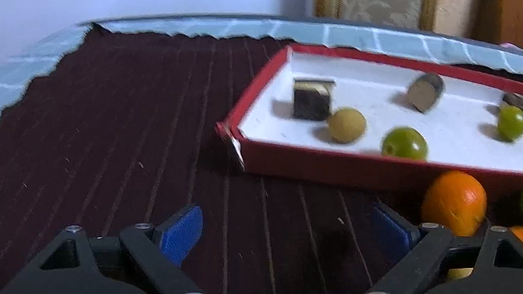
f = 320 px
Query: Quick one: the yellow-green fruit at (x=347, y=123) narrower than 5.4 centimeters? Answer yes or no.
Result: Yes.
Query: in the picture, is the dark striped cloth at (x=108, y=144) down or up relative to the red-rimmed tray at (x=375, y=93)?
Result: down
Query: Imagine someone sliding the yellow-green fruit at (x=347, y=123) over to the dark striped cloth at (x=108, y=144). Right or left, in the image?
Result: left
Query: Looking at this image, is the red-rimmed tray at (x=375, y=93) placed to the right or the left of the dark striped cloth at (x=108, y=144)?
Result: right
